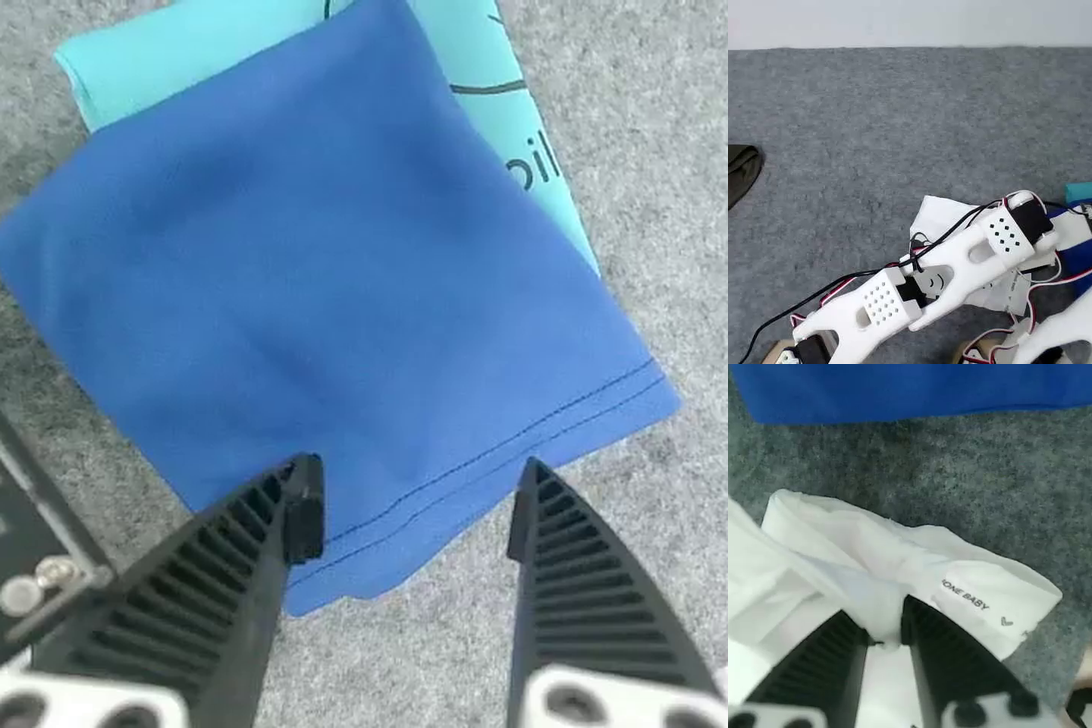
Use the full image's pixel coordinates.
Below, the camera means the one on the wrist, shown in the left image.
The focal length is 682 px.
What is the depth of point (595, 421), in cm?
21.6
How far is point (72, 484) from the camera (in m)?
0.232
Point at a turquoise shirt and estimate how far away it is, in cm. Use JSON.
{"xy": [176, 55], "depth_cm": 21.4}
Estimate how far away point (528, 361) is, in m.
0.214
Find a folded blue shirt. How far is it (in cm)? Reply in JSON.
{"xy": [316, 302], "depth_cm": 20.7}
